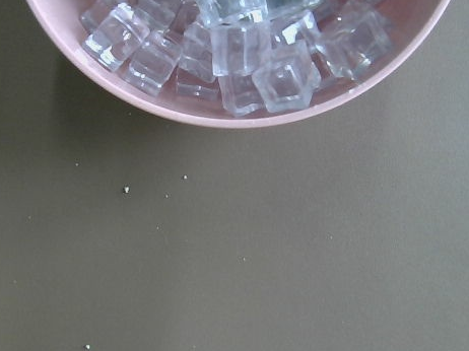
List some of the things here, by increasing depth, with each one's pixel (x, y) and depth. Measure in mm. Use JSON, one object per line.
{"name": "clear plastic cube", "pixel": [289, 80], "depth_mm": 207}
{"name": "clear plastic cube", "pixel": [351, 44], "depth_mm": 215}
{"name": "clear plastic cube", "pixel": [240, 49], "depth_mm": 216}
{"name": "clear plastic cube", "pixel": [287, 30], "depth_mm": 219}
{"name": "clear plastic cube", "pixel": [240, 95], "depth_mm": 227}
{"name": "clear plastic cube", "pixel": [121, 33], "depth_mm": 229}
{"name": "clear plastic cube", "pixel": [155, 61], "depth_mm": 235}
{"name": "clear plastic cube", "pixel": [196, 57], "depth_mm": 237}
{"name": "clear plastic cube", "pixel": [187, 84], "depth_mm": 254}

